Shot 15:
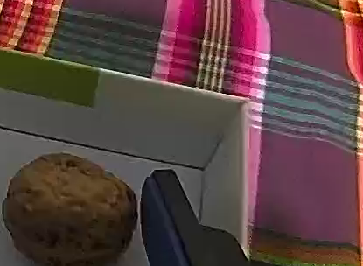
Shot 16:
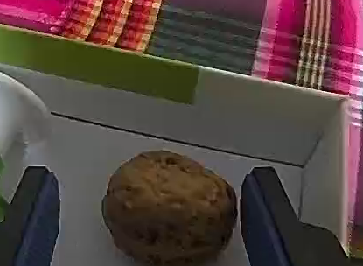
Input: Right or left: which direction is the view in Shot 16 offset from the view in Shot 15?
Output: left
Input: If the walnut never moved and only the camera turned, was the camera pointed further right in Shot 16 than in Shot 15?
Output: no
